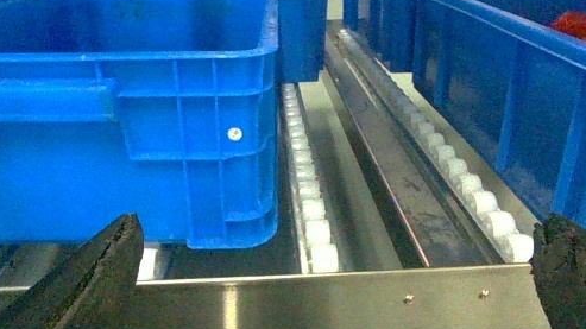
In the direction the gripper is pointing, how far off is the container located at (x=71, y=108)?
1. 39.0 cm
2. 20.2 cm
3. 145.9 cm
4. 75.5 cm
2
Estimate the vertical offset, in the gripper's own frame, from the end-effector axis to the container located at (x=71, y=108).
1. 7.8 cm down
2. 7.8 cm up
1
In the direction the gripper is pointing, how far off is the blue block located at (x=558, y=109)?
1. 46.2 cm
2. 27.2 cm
2
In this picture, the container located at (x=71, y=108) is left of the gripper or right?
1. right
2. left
2
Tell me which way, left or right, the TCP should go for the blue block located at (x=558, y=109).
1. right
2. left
1
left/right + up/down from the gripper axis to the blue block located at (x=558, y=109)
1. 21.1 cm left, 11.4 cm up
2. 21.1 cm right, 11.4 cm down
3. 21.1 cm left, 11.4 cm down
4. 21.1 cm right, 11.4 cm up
2
